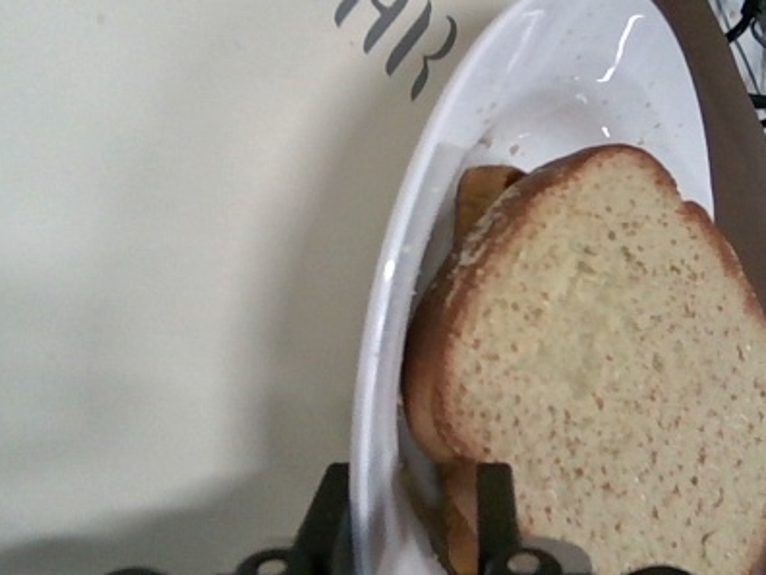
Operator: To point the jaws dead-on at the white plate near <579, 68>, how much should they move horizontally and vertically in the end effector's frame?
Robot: Right: 44 millimeters; up: 103 millimeters
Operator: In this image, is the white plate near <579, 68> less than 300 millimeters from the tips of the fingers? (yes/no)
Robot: Yes
